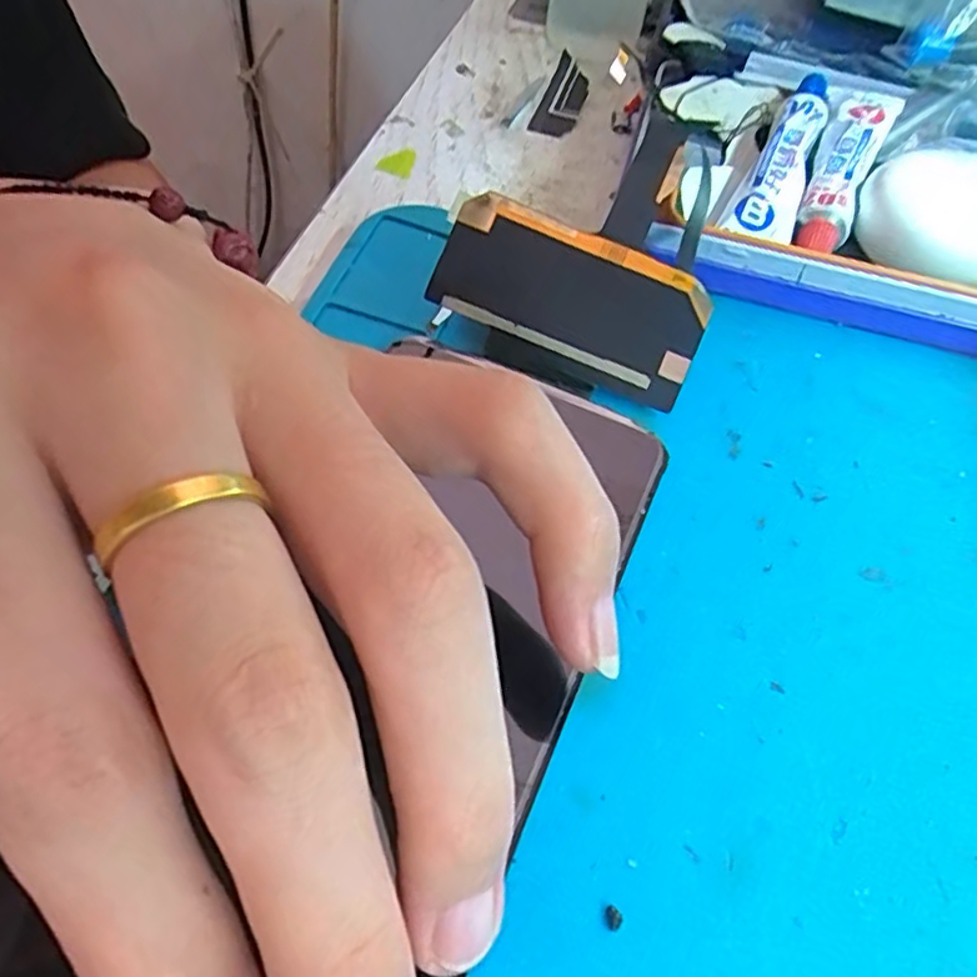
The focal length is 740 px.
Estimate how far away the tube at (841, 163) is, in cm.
22.3
